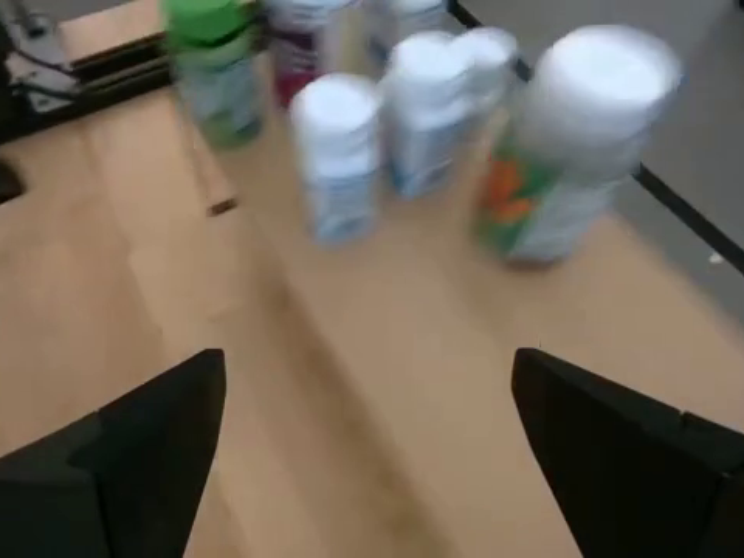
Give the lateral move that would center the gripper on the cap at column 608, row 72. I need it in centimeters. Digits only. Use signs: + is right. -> +10.6
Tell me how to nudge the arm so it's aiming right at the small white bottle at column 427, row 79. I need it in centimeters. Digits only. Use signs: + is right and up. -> [+4.3, +6.2]
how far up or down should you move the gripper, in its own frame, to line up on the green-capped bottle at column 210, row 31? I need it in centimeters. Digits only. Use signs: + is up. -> +8.8
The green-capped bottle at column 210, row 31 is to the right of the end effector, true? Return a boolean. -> false
